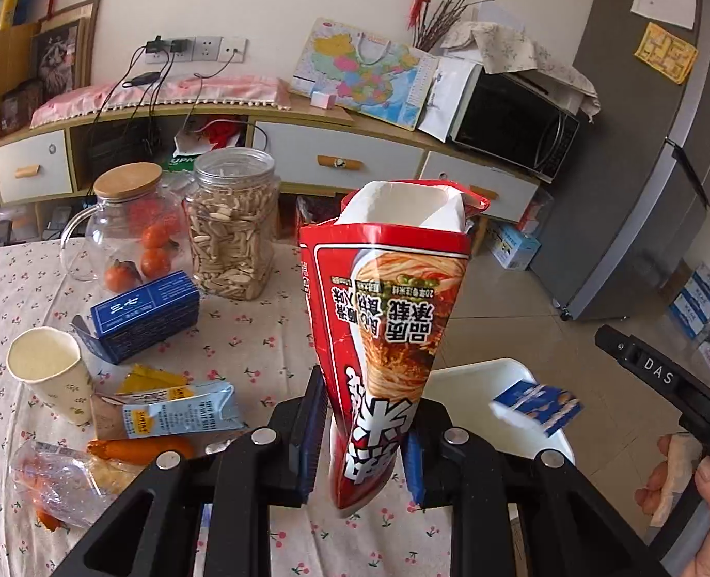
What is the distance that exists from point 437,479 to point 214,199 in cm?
29.1

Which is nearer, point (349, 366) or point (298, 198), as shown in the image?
point (349, 366)

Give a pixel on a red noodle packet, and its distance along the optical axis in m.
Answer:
[393, 308], 0.062 m

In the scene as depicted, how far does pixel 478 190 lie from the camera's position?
0.96 metres

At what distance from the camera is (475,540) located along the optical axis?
0.04 m

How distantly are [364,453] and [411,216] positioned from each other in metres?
0.06

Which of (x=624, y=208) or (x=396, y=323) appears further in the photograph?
(x=624, y=208)

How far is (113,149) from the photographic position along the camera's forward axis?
63.1 centimetres

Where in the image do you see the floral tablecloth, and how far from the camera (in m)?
[243,354], 0.300 m

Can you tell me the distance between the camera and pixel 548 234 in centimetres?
113.4

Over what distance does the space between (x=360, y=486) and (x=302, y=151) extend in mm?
818

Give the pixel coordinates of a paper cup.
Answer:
(49, 370)

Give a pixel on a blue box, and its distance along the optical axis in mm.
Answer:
[144, 315], 237 mm

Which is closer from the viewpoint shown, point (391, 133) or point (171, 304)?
point (171, 304)

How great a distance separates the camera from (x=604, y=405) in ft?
2.53

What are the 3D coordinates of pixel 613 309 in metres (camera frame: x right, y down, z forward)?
(1.141, 0.081, 1.061)

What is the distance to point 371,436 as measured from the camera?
0.08 meters

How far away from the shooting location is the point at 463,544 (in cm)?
4.2

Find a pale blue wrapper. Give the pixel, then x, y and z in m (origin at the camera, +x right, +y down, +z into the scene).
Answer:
(180, 411), at (-0.124, 0.086, 0.188)

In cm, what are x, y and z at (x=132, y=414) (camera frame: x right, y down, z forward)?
(-15.5, 8.6, 16.9)

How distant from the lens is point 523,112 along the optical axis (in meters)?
0.74

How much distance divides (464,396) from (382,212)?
0.48 metres

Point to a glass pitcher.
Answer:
(128, 230)
